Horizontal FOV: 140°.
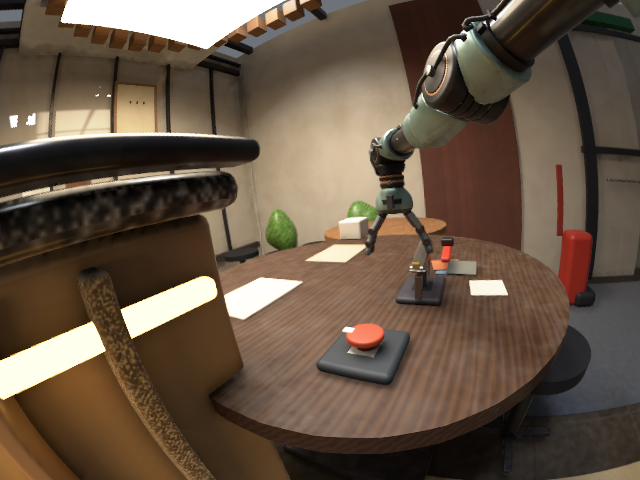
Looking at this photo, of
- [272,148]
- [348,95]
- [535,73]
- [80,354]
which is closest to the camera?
[80,354]

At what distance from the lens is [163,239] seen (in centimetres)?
29.4

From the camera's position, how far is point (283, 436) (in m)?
0.274

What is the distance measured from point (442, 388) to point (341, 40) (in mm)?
3307

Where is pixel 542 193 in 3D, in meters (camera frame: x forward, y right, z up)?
(1.837, 2.120, 0.443)

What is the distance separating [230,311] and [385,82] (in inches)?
105.50

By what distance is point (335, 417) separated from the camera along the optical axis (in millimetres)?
282

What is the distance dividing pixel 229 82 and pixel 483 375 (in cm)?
406.9

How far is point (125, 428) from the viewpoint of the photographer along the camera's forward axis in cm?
20.6

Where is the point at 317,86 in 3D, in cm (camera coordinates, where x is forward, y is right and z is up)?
(272.8, -2.9, 181.0)

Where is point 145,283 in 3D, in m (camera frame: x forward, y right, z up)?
(0.269, -0.214, -0.053)

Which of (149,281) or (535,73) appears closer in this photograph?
(149,281)

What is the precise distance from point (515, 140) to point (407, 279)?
2.229m

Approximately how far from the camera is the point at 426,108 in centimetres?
30.6

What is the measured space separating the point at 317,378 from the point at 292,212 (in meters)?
3.015

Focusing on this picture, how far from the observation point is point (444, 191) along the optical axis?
2325mm

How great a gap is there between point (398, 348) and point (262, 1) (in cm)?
226.5

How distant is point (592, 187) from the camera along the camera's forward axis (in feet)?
4.833

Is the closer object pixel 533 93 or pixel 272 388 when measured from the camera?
pixel 272 388

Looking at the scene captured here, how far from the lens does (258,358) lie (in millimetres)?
432

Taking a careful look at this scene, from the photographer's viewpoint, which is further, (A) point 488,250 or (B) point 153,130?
(B) point 153,130

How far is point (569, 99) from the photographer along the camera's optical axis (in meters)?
1.428

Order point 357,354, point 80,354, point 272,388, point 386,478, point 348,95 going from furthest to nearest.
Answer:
1. point 348,95
2. point 386,478
3. point 357,354
4. point 272,388
5. point 80,354
